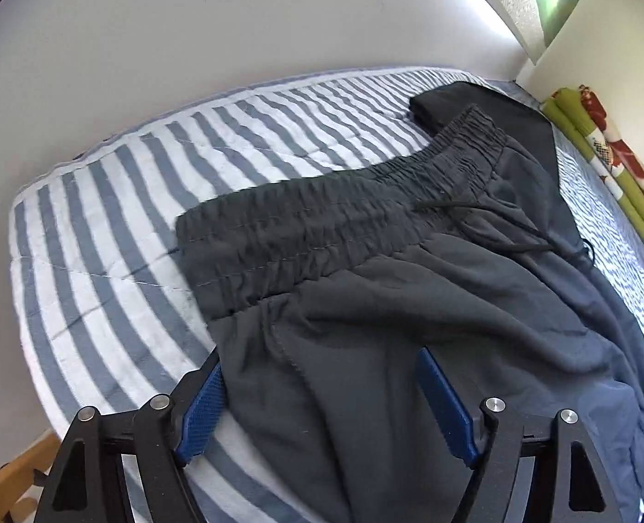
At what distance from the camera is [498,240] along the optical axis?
17.8 centimetres

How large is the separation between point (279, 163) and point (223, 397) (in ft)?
0.495

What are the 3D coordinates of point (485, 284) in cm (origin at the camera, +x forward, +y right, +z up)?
(14.7, 9.5, -1.3)

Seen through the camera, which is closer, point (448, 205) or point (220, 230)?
point (220, 230)

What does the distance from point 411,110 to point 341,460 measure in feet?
1.064

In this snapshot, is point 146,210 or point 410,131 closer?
point 146,210

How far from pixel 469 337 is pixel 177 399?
5.21 inches

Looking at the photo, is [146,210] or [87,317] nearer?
[87,317]

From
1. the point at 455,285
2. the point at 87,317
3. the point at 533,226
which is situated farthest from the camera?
the point at 533,226

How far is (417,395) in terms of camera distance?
112 millimetres

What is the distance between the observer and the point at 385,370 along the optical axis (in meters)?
0.118

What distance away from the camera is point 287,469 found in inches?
3.53

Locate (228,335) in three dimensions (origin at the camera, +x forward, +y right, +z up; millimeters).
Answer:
(112, -39, -31)

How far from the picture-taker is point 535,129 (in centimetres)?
31.5

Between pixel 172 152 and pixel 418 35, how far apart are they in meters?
0.458

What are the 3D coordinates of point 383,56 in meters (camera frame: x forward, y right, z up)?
(0.354, 0.094, 0.321)

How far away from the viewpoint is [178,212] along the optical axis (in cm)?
14.5

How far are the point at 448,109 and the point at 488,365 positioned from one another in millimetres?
288

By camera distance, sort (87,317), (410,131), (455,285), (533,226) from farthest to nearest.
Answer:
(410,131) → (533,226) → (455,285) → (87,317)

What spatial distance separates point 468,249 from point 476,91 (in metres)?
0.342

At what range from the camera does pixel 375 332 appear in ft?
0.412

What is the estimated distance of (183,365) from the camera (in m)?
0.106

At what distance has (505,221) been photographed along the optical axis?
191 mm
